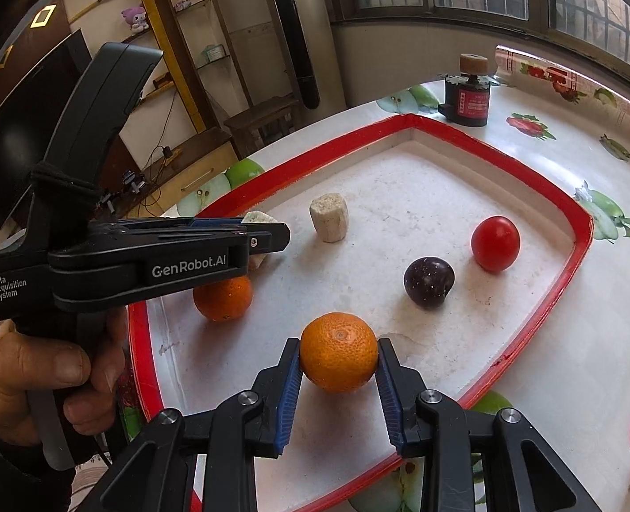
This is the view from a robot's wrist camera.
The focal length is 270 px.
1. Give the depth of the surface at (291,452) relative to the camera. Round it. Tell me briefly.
I'd say 11 cm.
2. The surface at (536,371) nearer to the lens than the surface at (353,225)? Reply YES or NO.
YES
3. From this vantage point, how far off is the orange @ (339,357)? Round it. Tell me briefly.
Around 10 cm.
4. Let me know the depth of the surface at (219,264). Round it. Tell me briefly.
Around 10 cm.
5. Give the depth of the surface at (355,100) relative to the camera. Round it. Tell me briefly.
Somewhere near 188 cm.
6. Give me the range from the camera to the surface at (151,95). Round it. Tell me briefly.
I'd estimate 135 cm.
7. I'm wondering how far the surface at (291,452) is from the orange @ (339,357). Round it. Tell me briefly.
Best guess: 6 cm.
